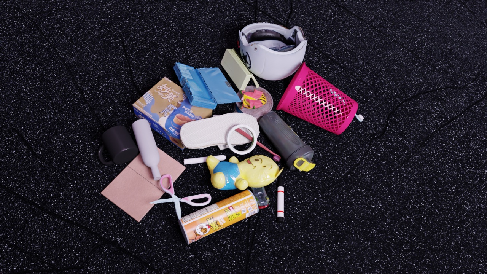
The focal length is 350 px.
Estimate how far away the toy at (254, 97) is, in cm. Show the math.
Edge pixels: (241, 100), (266, 100)
True size across the line of sight: about 8.4 cm
Apparent size = 266 - 241 = 25 px
Depth = focal length * true size / apparent size = 350 * 8.4 / 25 = 117.6 cm
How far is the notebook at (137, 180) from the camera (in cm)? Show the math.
Edge pixels: (166, 153), (118, 207)
True size across the line of sight: about 21.4 cm
Apparent size = sqrt((166 - 118)^2 + (207 - 153)^2) = 72 px
Depth = focal length * true size / apparent size = 350 * 21.4 / 72 = 104.0 cm
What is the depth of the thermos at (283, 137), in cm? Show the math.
Edge pixels: (268, 112), (308, 171)
True size across the line of sight: about 22.9 cm
Apparent size = sqrt((308 - 268)^2 + (171 - 112)^2) = 71 px
Depth = focal length * true size / apparent size = 350 * 22.9 / 71 = 112.9 cm
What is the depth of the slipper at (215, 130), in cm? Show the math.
Edge pixels: (180, 140), (258, 123)
True size across the line of sight: about 25.0 cm
Apparent size = sqrt((258 - 180)^2 + (140 - 123)^2) = 80 px
Depth = focal length * true size / apparent size = 350 * 25.0 / 80 = 109.4 cm
